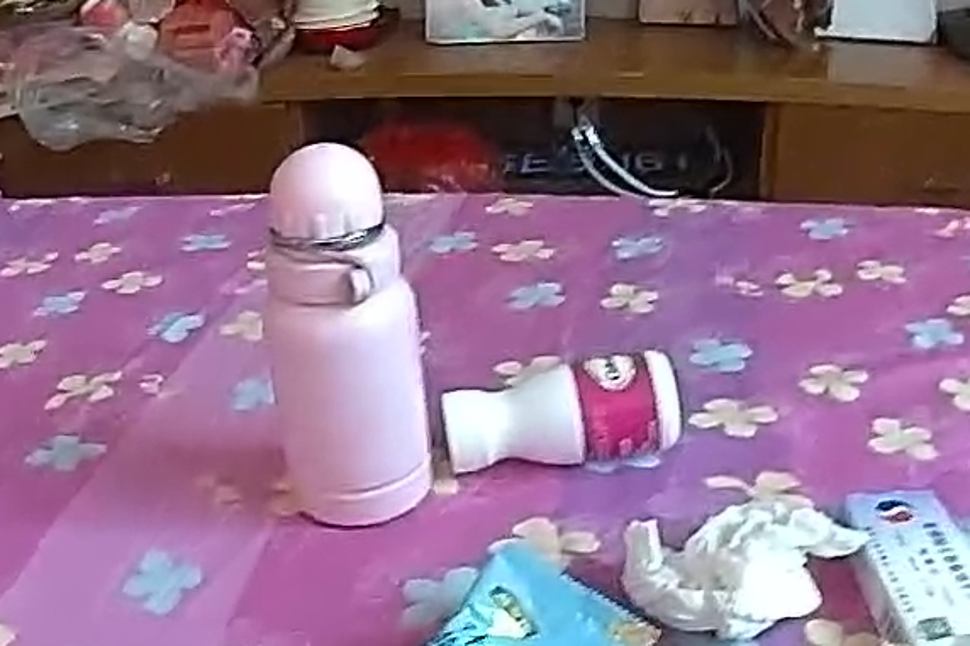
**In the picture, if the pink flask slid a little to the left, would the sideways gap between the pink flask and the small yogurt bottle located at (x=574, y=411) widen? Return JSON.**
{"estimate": "yes"}

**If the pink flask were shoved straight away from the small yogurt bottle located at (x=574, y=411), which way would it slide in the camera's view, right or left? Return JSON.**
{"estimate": "left"}

